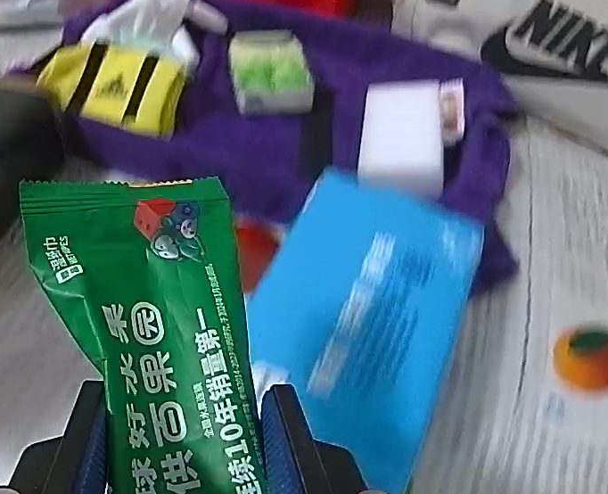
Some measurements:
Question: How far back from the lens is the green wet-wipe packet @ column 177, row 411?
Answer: 11.0cm

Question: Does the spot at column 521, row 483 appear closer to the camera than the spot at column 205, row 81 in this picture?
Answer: yes

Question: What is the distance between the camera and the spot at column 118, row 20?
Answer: 39.4cm

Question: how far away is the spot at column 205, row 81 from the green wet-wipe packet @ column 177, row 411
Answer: 34.9cm

